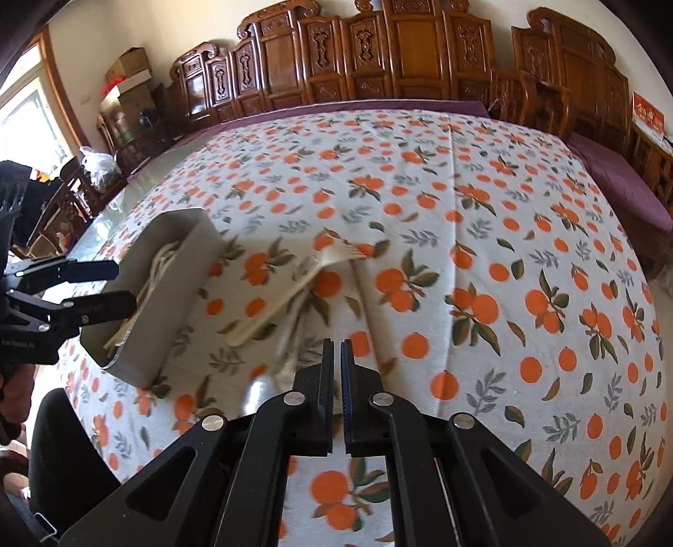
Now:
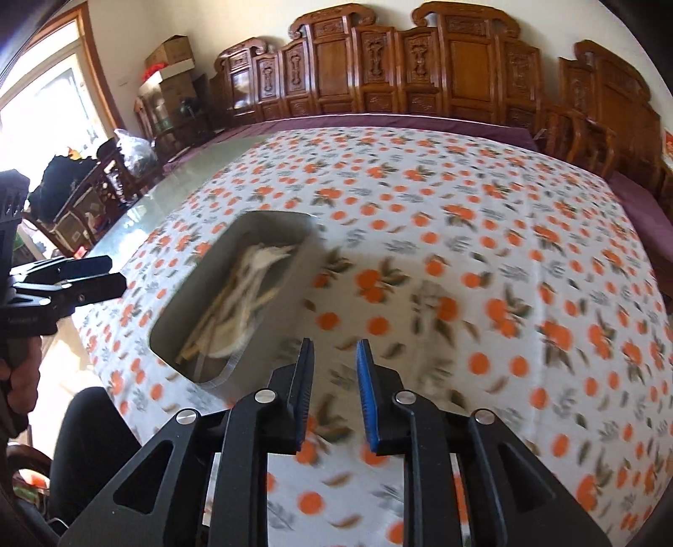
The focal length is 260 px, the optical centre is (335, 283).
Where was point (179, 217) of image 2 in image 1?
[125, 227]
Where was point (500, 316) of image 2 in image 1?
[394, 287]
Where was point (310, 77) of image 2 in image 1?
[259, 75]
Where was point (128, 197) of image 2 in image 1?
[94, 213]
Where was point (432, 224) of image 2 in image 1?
[332, 199]
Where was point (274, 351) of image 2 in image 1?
[168, 338]
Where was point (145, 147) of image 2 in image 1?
[108, 162]
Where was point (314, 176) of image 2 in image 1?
[236, 171]
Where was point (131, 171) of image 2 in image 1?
[97, 187]
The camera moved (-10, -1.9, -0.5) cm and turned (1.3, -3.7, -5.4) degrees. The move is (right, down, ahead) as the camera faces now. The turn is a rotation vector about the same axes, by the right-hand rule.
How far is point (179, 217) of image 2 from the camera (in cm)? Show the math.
Match in image 1: (125, 227)
Lens distortion: too large to triangulate
Depth by eye ≈ 47.9 cm
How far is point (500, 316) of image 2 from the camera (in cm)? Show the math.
Match in image 1: (394, 287)
Lens distortion: too large to triangulate
Depth by eye ≈ 21.7 cm
